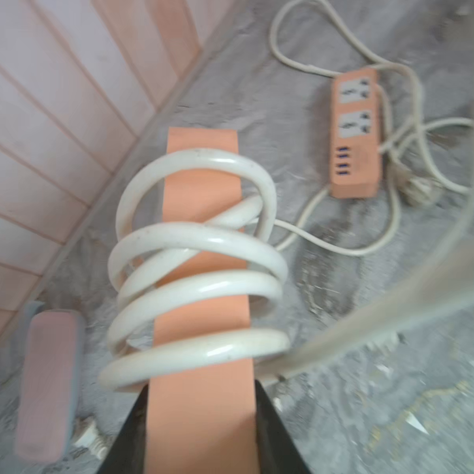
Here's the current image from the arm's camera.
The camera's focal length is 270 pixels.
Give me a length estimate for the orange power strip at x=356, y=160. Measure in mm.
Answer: 162 millimetres.
